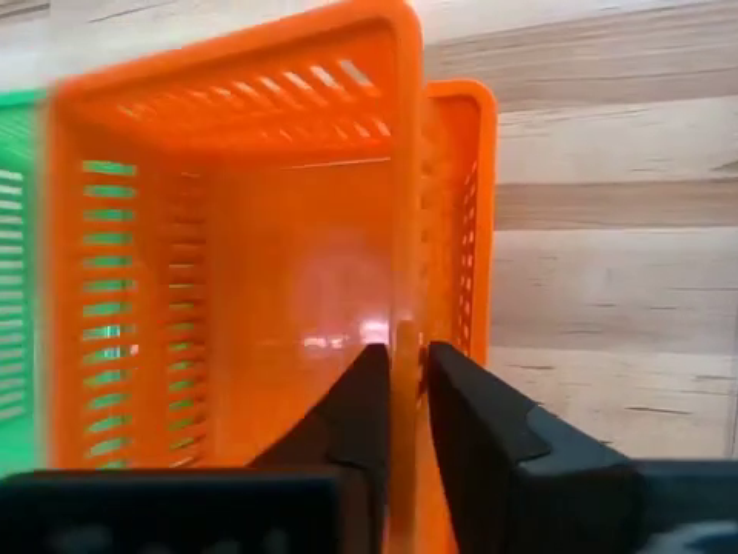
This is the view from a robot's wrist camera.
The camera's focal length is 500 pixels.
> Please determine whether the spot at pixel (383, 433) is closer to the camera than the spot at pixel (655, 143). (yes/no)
Yes
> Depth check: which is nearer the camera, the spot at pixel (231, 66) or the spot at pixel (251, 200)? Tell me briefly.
That would be the spot at pixel (231, 66).
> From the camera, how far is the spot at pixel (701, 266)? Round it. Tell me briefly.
The camera is 7 in from the spot at pixel (701, 266).
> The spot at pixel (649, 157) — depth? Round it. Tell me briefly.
It's 7 in away.
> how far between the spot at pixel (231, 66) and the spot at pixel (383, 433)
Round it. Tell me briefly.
Just about 4 in.
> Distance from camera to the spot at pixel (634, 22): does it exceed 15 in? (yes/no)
No
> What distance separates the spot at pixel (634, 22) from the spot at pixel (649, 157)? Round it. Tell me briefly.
2 in or so.
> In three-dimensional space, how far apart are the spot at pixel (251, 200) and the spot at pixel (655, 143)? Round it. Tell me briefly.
The distance is about 6 in.
